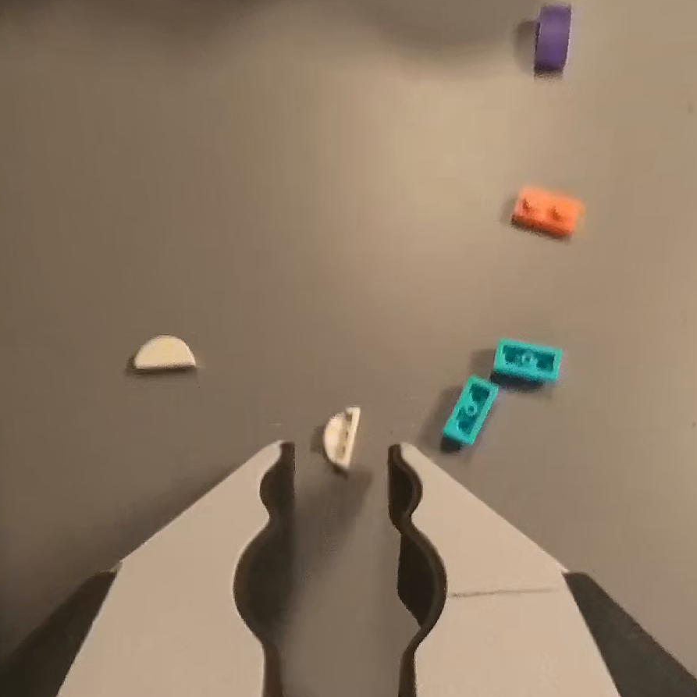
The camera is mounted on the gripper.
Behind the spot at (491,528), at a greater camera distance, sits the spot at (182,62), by 111 mm.
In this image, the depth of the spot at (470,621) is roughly 79 mm.
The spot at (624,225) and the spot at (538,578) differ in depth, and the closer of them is the spot at (538,578).
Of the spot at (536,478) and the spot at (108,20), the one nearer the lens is the spot at (536,478).
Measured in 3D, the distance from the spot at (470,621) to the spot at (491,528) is 23 mm.
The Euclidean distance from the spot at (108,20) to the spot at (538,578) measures 208 mm.
